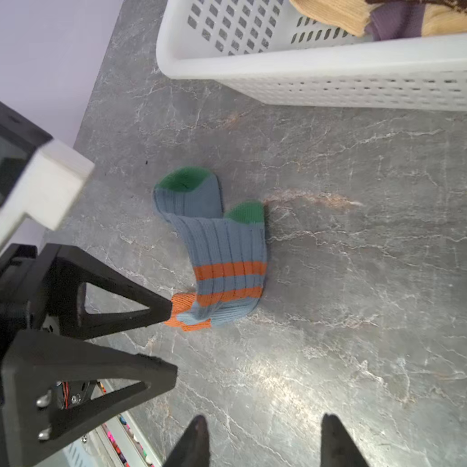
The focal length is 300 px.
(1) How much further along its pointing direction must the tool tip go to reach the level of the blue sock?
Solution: Still 0.161 m.
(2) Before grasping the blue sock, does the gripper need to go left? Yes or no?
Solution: Yes
